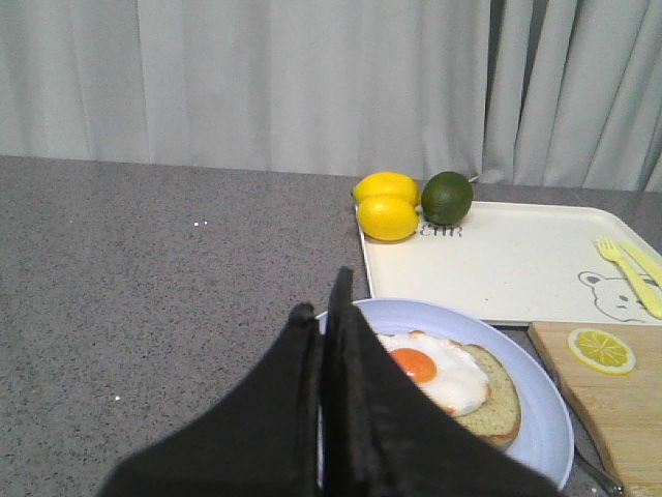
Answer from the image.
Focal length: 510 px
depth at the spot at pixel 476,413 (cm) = 38.3
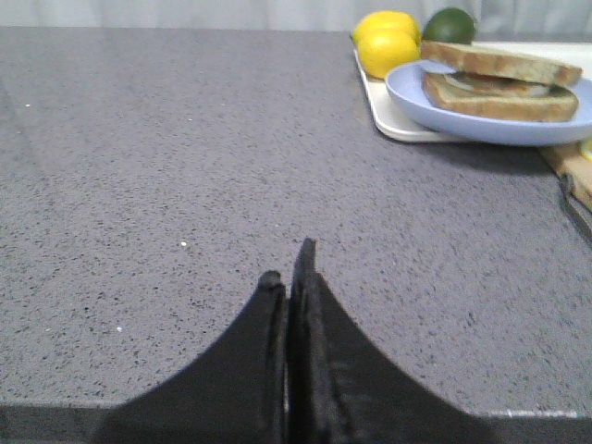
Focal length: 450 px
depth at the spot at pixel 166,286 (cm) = 30.0
